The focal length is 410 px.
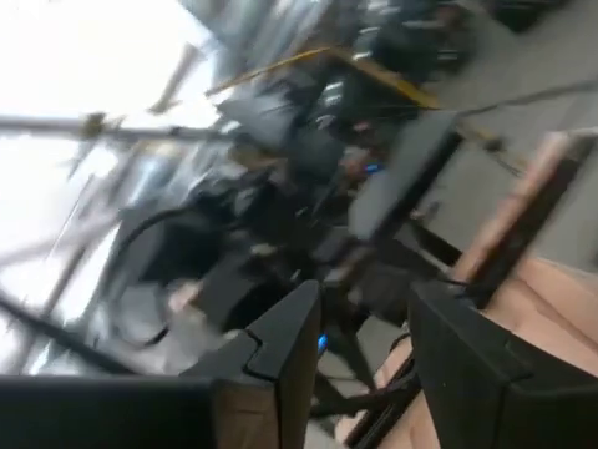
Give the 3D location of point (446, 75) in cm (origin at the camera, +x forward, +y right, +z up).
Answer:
(583.8, 220.6, 221.9)

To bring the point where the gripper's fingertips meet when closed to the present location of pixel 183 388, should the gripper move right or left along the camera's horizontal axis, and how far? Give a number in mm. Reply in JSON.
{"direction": "left", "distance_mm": 30}

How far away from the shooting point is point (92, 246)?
414.4 centimetres

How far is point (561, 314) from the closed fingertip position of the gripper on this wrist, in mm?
472

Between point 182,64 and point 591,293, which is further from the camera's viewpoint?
point 182,64

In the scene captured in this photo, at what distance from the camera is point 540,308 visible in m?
0.50

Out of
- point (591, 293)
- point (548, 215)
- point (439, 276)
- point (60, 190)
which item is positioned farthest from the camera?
point (60, 190)

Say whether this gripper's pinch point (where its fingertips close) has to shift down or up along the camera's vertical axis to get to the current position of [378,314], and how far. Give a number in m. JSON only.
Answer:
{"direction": "down", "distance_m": 0.125}

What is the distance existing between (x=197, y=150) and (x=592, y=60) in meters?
3.66

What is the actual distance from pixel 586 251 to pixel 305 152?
0.88 m

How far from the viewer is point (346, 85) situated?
4.325ft

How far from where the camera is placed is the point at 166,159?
4447 mm

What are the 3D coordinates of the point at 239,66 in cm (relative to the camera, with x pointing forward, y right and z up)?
(479.3, -67.6, 184.0)

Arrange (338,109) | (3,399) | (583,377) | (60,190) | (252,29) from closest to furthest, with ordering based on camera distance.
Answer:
(3,399), (583,377), (338,109), (60,190), (252,29)

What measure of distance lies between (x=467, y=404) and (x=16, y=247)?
4.23 m

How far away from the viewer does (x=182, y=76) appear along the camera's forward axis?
4.12 meters

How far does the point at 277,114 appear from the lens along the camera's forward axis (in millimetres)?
1263

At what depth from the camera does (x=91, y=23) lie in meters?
3.02

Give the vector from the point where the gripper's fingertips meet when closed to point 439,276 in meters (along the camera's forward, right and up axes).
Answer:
(0.648, 0.251, -0.080)

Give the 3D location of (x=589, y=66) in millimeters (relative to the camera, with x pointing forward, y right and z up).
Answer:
(2655, 2048, 1112)

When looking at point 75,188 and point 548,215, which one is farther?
point 75,188

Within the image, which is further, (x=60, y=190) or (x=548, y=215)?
(x=60, y=190)

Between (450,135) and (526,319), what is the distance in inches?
21.22

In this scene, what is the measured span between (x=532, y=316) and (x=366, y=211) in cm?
72.4

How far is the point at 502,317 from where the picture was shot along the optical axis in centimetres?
56.5

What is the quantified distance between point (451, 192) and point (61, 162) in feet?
11.25

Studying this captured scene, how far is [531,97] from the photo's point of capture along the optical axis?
3.28 m
